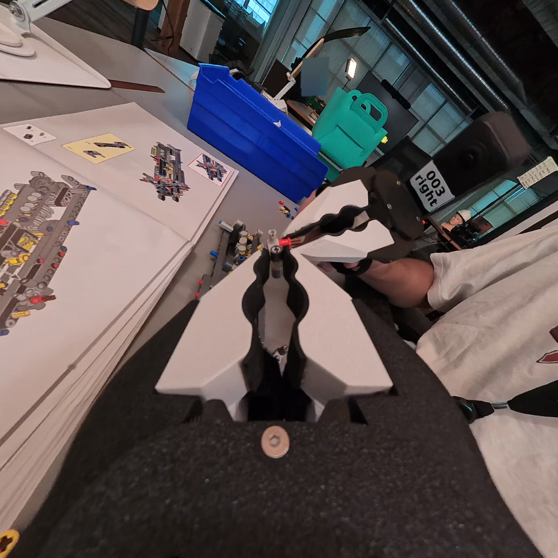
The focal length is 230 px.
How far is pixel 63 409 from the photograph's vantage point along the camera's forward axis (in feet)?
0.412

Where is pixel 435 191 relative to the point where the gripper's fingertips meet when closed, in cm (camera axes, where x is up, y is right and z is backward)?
(6.5, 14.2, -6.0)

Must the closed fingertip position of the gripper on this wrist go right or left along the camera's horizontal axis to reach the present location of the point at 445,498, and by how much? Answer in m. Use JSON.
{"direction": "right", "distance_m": 0.030}

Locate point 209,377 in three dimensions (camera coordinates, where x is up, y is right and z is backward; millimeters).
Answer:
(-28, -20, -66)

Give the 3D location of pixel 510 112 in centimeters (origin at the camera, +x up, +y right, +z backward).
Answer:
(296.2, 411.2, -415.3)

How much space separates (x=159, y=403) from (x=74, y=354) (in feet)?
0.407

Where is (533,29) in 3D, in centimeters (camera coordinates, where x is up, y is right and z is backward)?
(320.1, 327.2, -300.7)

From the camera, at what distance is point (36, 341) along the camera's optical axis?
0.135 m

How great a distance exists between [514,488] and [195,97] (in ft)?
2.231

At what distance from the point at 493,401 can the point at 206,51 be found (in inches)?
229.18

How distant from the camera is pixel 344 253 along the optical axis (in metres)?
0.174

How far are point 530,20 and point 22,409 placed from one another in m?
5.482

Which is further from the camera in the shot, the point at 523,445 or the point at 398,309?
the point at 398,309

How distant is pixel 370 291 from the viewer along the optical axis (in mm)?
409

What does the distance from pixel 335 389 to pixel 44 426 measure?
0.151 metres

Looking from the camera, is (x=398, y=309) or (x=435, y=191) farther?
(x=398, y=309)

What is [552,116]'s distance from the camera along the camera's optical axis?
3698 mm

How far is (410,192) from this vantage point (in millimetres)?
236

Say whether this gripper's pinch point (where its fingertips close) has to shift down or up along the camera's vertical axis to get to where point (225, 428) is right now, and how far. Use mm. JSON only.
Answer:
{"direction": "down", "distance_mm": 48}

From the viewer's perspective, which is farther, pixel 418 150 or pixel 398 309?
pixel 418 150

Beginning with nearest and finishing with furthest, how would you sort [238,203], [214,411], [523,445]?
[214,411] < [523,445] < [238,203]

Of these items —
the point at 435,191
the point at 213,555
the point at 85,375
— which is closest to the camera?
the point at 213,555

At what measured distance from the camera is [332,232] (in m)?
0.220

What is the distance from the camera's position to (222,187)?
381 mm

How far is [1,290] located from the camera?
0.138 m

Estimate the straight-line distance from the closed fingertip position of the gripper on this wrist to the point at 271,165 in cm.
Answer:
39.4

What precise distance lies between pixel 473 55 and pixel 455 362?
5775 millimetres
